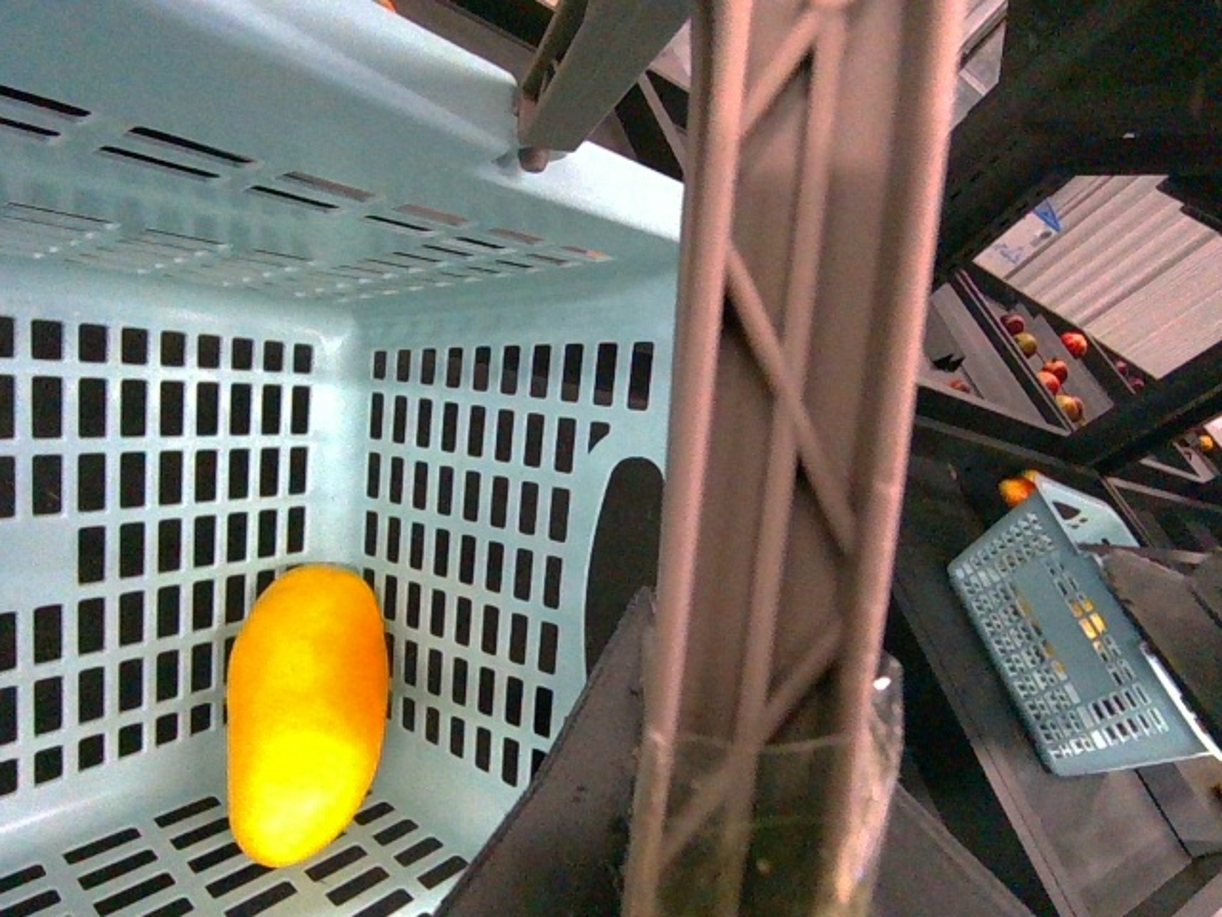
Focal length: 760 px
Could you tell me the width of the mango? Tell me briefly. It's about 5.9 centimetres across.
What would the mango measure tip to tip? Tell me briefly. Around 11.4 centimetres, longest side.
Estimate the distance from the camera to the mango. Tell me briefly. About 28.9 centimetres.
